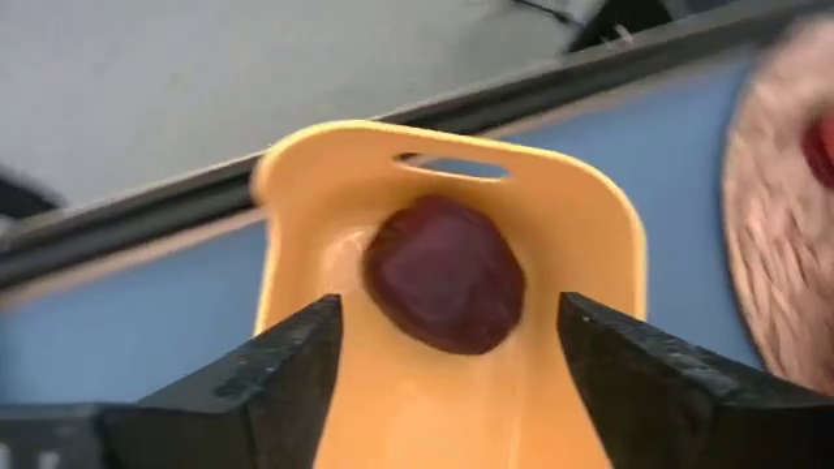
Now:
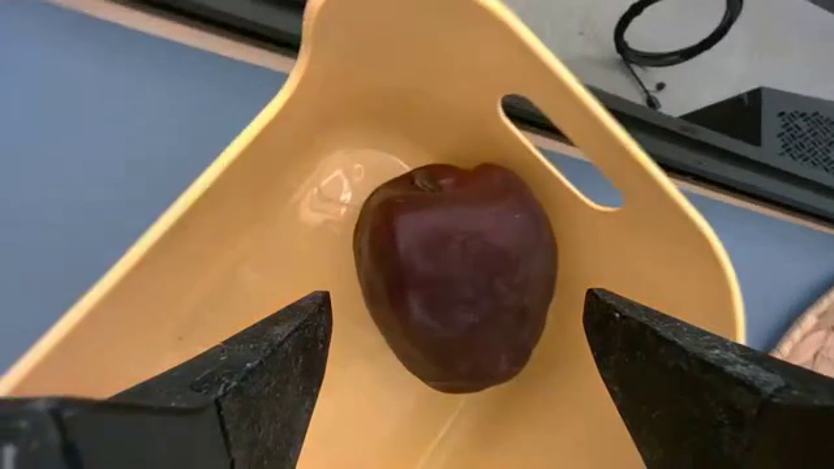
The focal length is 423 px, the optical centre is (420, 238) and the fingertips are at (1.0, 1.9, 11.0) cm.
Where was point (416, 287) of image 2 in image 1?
[415, 303]
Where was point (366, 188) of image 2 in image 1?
[359, 254]
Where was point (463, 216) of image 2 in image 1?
[417, 244]
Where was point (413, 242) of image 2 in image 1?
[398, 277]
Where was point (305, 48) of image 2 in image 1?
[272, 201]
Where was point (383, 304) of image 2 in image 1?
[409, 325]
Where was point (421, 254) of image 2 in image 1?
[406, 281]
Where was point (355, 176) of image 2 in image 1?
[348, 252]
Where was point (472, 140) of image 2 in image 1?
[398, 186]
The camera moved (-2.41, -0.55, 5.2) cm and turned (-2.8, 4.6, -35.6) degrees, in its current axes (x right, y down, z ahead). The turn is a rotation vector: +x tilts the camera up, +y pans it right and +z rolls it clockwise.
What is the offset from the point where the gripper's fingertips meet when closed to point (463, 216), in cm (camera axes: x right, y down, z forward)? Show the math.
Same point in image 1: (417, 244)
Lens distortion: small
With the camera's turn undone = (417, 244) rotated by (2.8, -4.6, 35.6) degrees = (388, 211)
Shift in x = 388 - 463 = -75 px
Pixels from centre = 388 - 420 = -32 px
Depth = (focal length * move right - pixels from centre * move ahead) / shift = (423 * (-2.41) - (-32) * 5.2) / (-75) = (-1019.43 - (-166.4)) / (-75) = -853.03 / (-75) = 11.4 cm
Right of the camera = (x - centre x) * depth / focal length = (463 - 420) * 11.4 / 423 = 1.2 cm
Down from the camera = (y - centre y) * depth / focal length = (216 - 238) * 11.4 / 423 = -0.6 cm
From the fingertips = (right, down, depth) - fingertips = (1.2, -0.6, 11.4) - (1.0, 1.9, 11.0) = (0.2, -2.5, 0.4) cm
Between the fingers? no
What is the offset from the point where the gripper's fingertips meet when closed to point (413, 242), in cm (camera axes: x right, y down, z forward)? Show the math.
Same point in image 1: (398, 277)
Lens distortion: small
With the camera's turn undone = (398, 277) rotated by (2.8, -4.6, 35.6) degrees = (353, 227)
Shift in x = 353 - 413 = -60 px
Pixels from centre = 353 - 420 = -67 px
Depth = (focal length * move right - pixels from centre * move ahead) / shift = (423 * (-2.41) - (-67) * 5.2) / (-60) = (-1019.43 - (-348.4)) / (-60) = -671.03 / (-60) = 11.2 cm
Right of the camera = (x - centre x) * depth / focal length = (413 - 420) * 11.2 / 423 = -0.2 cm
Down from the camera = (y - centre y) * depth / focal length = (242 - 238) * 11.2 / 423 = 0.1 cm
From the fingertips = (right, down, depth) - fingertips = (-0.2, 0.1, 11.2) - (1.0, 1.9, 11.0) = (-1.2, -1.8, 0.2) cm
Between the fingers? maybe
